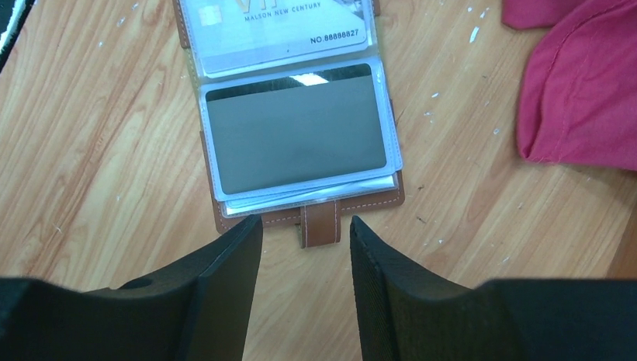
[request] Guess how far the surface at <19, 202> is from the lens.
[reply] 7.3 inches
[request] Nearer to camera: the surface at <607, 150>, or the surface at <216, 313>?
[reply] the surface at <216, 313>
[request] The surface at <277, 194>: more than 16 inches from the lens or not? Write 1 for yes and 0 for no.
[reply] 0
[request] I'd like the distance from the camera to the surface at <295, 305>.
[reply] 7.7 inches
